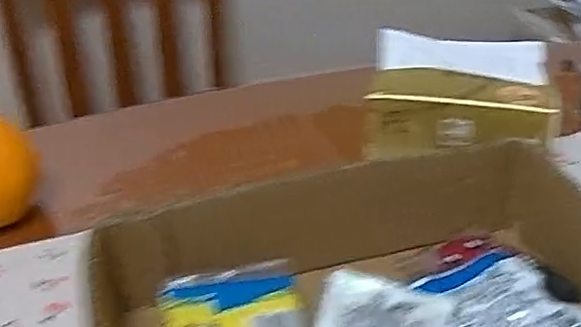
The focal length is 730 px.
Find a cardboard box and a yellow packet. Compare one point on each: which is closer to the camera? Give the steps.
Cardboard box: at (420, 109), depth ≈ 48.8 cm
Yellow packet: at (235, 325), depth ≈ 34.0 cm
Depths: 34.0 < 48.8
Closer to the camera: yellow packet
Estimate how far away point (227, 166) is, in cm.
52.9
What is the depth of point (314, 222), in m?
0.39
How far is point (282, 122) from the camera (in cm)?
58.3
